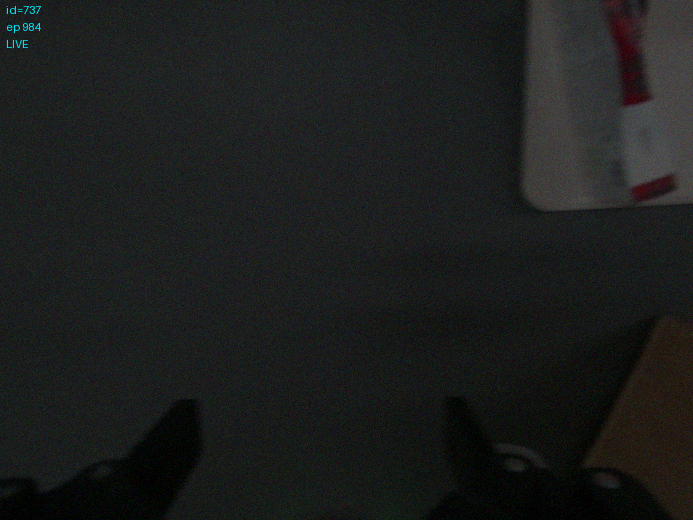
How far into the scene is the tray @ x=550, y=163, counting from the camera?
About 48.2 centimeters.

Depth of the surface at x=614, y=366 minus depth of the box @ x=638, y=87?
About 18.8 centimeters.

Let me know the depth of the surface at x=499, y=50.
About 45.4 centimeters.

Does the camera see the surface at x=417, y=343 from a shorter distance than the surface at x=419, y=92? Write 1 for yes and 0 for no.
0

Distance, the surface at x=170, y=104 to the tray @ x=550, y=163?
About 44.0 centimeters.

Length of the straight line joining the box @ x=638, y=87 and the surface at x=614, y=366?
About 36.0 centimeters.

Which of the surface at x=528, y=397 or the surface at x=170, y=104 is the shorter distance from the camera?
The surface at x=170, y=104.

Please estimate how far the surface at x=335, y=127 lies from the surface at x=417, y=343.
About 28.9 centimeters.

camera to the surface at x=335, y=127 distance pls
About 47.8 centimeters.

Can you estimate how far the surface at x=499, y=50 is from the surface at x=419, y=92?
About 9.6 centimeters.

